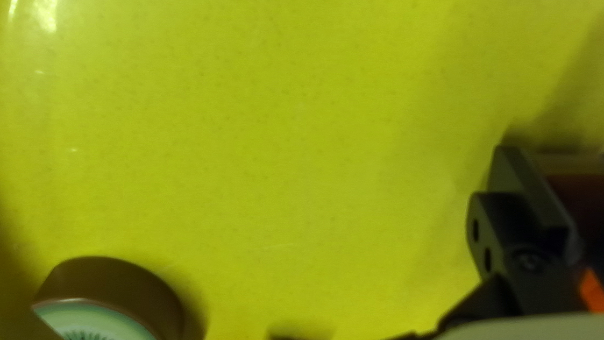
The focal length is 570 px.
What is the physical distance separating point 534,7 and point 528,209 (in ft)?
0.177

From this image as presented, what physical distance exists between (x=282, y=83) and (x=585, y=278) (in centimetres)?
10.0

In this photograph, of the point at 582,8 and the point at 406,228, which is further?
the point at 406,228

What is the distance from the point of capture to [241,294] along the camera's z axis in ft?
0.632

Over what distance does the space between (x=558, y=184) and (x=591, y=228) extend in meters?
0.016

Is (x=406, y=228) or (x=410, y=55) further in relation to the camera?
(x=406, y=228)

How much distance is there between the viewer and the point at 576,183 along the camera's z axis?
0.457ft

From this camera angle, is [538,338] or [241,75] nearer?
[538,338]

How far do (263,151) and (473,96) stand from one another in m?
0.061

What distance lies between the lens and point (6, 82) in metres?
0.157

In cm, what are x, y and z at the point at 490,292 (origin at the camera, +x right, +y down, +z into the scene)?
(3.7, 2.4, 10.8)

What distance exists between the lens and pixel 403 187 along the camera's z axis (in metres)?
0.170

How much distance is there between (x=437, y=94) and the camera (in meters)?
0.156

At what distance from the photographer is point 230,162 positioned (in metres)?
0.168

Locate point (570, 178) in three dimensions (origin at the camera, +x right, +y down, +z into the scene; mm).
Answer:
(67, 2, 139)

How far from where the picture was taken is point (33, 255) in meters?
0.184

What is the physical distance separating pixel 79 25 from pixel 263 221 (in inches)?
2.93

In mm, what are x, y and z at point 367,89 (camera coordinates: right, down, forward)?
(18, -22, 155)

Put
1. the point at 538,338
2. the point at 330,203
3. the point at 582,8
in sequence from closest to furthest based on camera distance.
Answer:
the point at 538,338
the point at 582,8
the point at 330,203

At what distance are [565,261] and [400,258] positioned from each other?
7.3 centimetres

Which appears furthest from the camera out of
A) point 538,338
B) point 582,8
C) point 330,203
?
point 330,203

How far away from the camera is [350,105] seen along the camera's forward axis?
0.518ft

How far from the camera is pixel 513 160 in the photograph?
0.454ft
